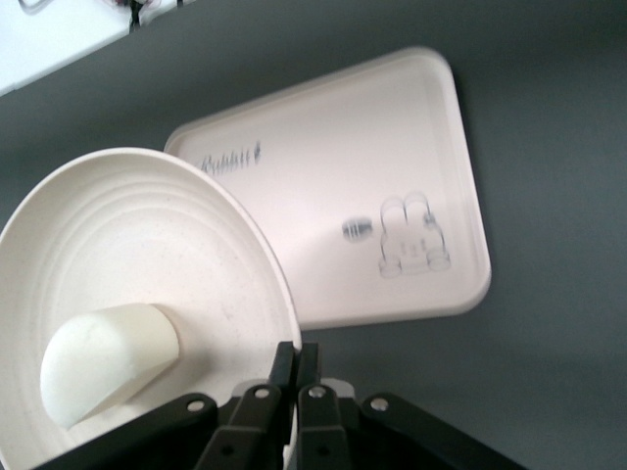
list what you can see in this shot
A round white dish, a rounded off-white bun-like piece, a pale rectangular tray with a rabbit drawing, and a black gripper on a dark grey surface.
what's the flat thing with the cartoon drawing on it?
It's a pale rectangular tray with rounded corners.
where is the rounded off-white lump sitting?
in the round white dish
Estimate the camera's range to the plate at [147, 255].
Around 18.8 cm
